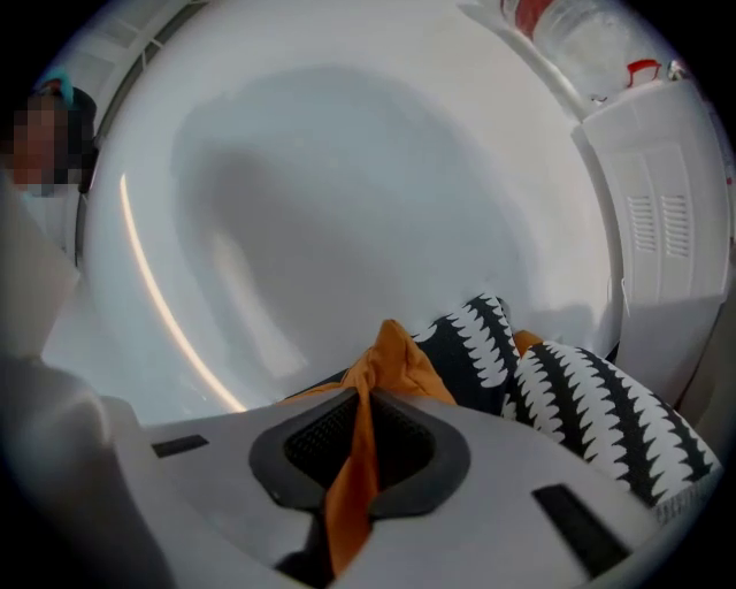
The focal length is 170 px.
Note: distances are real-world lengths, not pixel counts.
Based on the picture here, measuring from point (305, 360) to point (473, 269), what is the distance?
0.37 m

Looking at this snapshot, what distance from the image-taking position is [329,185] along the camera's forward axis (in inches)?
9.83

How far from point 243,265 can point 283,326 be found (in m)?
0.14

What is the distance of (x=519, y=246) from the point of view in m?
0.26

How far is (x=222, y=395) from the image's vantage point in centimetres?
40.9

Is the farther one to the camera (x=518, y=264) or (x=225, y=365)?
(x=225, y=365)

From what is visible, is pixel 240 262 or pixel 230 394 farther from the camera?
pixel 230 394

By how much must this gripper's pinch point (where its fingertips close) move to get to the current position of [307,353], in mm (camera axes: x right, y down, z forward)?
(-120, 56, 233)

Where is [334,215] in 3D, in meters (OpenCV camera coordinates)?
(-0.058, -0.138, 0.264)

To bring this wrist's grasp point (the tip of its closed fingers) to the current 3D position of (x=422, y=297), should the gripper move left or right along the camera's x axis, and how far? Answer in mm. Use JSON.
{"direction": "right", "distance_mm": 98}

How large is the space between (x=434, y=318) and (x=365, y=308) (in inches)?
4.94

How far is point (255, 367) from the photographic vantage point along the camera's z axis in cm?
36.1

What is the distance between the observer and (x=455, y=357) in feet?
0.83

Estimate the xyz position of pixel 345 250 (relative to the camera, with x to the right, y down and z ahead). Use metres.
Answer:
(-0.040, -0.083, 0.279)

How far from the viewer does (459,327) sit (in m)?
0.26

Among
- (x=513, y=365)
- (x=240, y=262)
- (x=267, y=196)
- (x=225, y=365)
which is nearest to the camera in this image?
(x=513, y=365)

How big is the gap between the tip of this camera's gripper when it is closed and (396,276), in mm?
210

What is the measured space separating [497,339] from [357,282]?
24.6 centimetres

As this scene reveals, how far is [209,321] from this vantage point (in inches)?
13.16

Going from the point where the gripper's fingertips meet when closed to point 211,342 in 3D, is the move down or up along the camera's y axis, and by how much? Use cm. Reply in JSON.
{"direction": "down", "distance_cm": 5.4}

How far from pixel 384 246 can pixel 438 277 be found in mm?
105

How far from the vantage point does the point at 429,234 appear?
26.5 centimetres

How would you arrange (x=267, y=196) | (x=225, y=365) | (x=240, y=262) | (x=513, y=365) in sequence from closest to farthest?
(x=513, y=365)
(x=267, y=196)
(x=240, y=262)
(x=225, y=365)

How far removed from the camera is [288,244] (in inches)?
11.00

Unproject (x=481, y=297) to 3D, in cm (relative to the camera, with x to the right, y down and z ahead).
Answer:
(19.5, -0.6, 27.6)

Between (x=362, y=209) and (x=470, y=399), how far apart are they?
13.90 inches
